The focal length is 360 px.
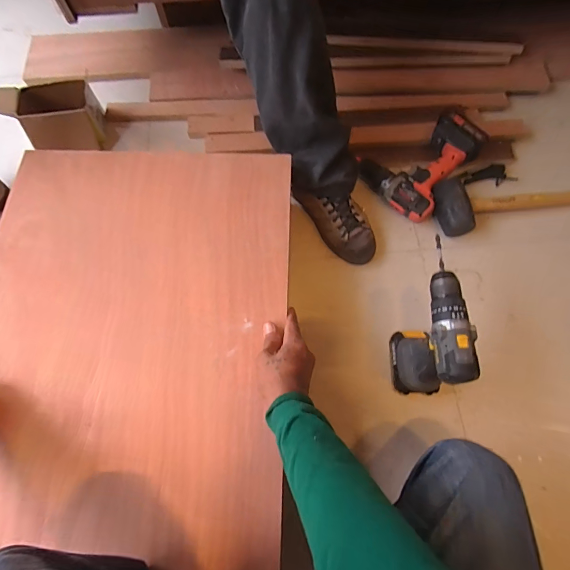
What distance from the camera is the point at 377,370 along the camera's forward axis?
672 mm

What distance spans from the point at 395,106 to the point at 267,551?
0.824 metres

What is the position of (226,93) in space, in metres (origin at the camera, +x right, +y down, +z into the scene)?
(-0.145, -0.474, 0.882)

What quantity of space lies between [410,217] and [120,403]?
64.2 cm

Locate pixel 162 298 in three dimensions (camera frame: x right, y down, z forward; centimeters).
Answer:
(-19.2, 2.1, 55.9)

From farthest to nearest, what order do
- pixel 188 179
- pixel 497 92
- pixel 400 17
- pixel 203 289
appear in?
pixel 400 17
pixel 497 92
pixel 188 179
pixel 203 289

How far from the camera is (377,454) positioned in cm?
61.7

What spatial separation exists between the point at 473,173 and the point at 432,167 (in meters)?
0.115

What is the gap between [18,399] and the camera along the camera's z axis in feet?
1.665

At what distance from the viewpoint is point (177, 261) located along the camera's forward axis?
0.580m

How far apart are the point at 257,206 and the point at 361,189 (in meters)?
0.294

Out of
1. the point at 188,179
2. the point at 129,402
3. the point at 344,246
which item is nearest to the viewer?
the point at 129,402

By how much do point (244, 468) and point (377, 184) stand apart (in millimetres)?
615

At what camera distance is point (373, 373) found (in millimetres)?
671

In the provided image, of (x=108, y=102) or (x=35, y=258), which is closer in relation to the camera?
(x=35, y=258)

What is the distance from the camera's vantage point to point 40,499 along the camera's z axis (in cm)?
46.1

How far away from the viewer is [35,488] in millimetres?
466

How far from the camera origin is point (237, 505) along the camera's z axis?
0.460 m

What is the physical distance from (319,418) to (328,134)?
1.600 feet

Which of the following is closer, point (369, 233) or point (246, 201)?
point (246, 201)

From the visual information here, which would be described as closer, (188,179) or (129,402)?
(129,402)

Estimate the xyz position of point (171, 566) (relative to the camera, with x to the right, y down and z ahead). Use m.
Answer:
(-0.140, 0.347, 0.440)

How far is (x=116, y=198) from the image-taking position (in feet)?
2.022
